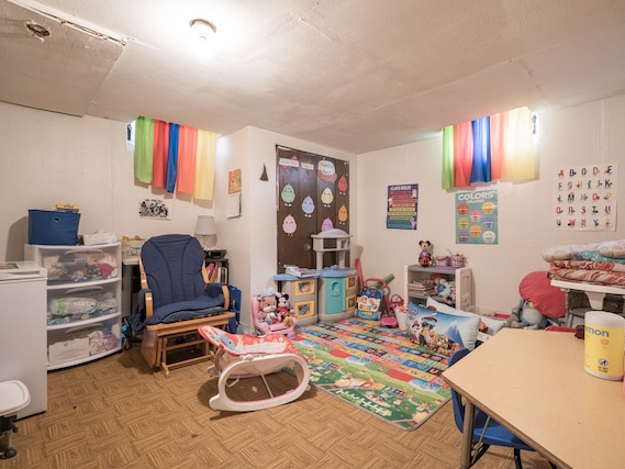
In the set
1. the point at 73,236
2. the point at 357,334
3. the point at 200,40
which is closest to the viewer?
the point at 200,40

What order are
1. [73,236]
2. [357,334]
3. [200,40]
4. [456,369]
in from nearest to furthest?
[456,369]
[200,40]
[73,236]
[357,334]

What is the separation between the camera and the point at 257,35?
6.52ft

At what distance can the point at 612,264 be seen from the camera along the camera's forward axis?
194cm

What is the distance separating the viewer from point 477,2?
5.37 ft

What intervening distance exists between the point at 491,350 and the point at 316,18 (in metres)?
1.92

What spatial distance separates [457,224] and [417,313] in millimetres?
1286

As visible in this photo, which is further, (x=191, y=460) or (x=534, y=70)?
(x=534, y=70)

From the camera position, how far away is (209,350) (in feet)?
10.0

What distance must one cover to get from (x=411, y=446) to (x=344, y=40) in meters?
2.43

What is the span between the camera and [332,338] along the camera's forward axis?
3.47 meters

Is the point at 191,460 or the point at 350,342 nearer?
the point at 191,460

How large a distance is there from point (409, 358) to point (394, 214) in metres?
2.15

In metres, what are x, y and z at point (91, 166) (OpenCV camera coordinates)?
(-2.28, -0.71, 3.44)

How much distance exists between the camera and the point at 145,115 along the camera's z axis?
11.2 feet

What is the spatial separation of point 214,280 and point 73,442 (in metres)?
2.03

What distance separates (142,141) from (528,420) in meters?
3.94

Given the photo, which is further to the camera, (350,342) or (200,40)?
(350,342)

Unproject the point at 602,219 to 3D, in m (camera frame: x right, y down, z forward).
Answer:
(2.63, -0.14, 2.77)

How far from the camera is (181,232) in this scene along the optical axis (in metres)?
4.02

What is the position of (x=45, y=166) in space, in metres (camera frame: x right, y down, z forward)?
(-2.56, -0.65, 3.20)

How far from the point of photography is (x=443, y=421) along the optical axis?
1.95 meters

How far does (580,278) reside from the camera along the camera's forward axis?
2025 millimetres
